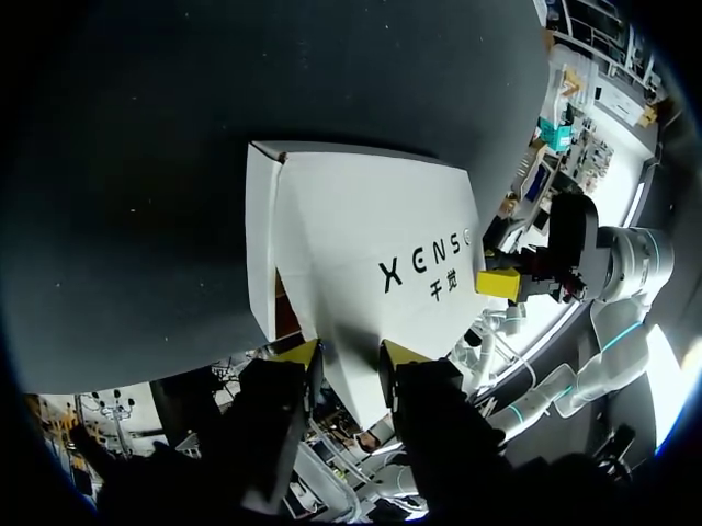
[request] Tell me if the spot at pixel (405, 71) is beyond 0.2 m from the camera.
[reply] No.
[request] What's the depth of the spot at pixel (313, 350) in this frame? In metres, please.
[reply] 0.102
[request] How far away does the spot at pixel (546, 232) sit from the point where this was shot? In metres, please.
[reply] 3.108
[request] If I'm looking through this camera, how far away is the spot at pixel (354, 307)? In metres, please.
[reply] 0.117
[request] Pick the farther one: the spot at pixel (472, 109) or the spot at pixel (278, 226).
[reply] spot at pixel (472, 109)
